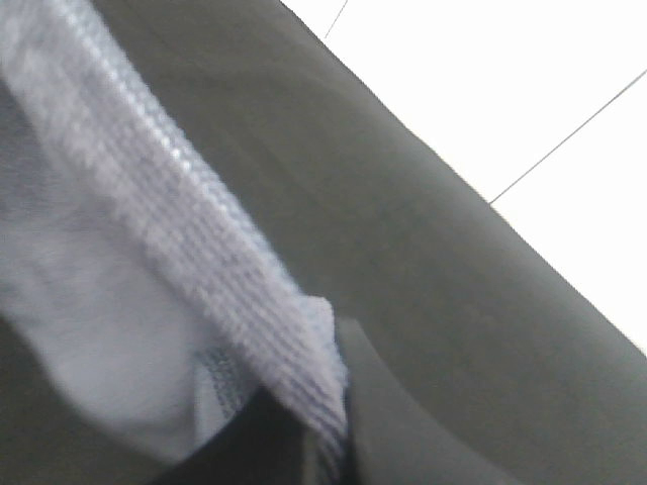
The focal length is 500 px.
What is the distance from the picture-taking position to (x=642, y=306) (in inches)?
26.04

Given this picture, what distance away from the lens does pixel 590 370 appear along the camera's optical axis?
0.584 m

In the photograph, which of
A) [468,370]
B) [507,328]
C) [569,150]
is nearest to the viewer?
[468,370]

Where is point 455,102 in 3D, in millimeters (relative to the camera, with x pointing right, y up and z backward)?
(172, 160, -663)

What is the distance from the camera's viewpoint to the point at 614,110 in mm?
564

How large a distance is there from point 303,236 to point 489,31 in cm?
33.5

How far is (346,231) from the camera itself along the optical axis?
0.515 meters

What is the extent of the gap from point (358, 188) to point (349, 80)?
0.197 meters

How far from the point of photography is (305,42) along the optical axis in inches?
26.91

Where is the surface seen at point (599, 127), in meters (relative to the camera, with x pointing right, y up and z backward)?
(0.315, 0.110, -0.582)

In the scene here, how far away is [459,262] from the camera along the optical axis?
58.0 centimetres

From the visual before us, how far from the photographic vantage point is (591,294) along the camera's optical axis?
2.258ft

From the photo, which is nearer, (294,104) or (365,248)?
(365,248)

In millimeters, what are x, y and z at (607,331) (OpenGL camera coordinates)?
(359, -136, -648)

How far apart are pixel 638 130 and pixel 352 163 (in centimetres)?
31.4

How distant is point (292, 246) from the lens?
470mm

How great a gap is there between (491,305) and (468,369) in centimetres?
10.0

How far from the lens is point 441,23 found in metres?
0.619

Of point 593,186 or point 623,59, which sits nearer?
point 623,59

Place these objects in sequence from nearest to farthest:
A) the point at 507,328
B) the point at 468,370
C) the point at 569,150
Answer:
1. the point at 468,370
2. the point at 507,328
3. the point at 569,150

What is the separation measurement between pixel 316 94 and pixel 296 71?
4.0cm

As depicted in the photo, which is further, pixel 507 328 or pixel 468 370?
pixel 507 328

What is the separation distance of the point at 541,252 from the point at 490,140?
169mm
